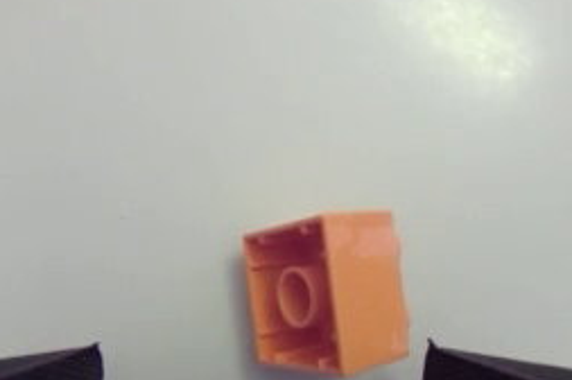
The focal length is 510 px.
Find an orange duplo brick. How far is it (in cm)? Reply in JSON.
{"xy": [324, 279], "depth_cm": 10.2}
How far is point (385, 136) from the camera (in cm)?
13.2
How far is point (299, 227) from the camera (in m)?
0.104
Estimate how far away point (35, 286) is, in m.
0.132
